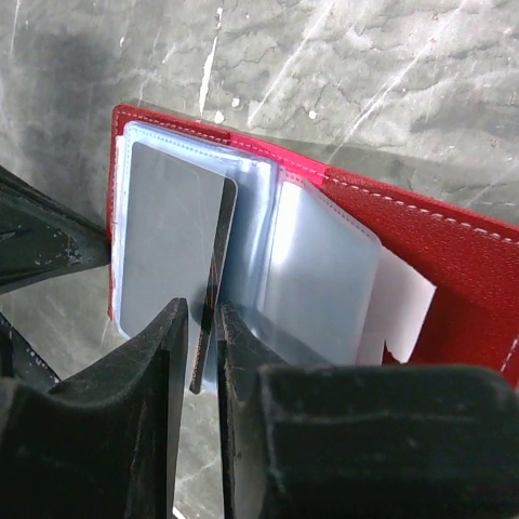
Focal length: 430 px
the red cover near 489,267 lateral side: right
